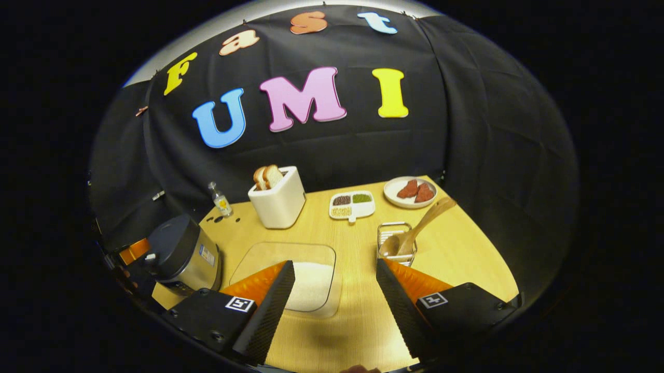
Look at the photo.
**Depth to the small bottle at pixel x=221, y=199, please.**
0.633 metres

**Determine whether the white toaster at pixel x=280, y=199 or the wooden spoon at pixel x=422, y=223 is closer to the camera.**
the wooden spoon

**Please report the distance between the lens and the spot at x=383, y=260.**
0.131 metres

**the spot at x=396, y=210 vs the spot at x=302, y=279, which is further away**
the spot at x=396, y=210

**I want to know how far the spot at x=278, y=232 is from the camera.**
0.539 metres

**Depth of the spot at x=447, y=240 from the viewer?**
0.347 metres

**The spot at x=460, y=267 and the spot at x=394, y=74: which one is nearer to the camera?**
the spot at x=460, y=267

